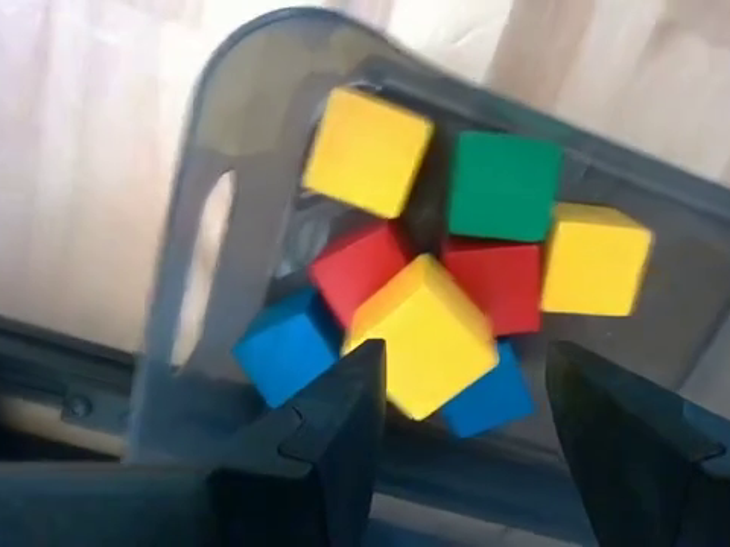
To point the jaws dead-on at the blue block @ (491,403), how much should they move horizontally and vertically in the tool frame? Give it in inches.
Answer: Right by 0.7 in, then down by 1.8 in.
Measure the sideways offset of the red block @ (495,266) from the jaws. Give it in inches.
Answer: Right by 0.5 in.
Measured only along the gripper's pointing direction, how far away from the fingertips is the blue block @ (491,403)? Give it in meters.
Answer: ~0.052 m.
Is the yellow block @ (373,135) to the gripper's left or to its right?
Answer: Left.
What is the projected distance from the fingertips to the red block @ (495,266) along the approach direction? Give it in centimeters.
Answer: ~4.7 cm.
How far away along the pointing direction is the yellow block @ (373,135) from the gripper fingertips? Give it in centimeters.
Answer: ~5.0 cm.
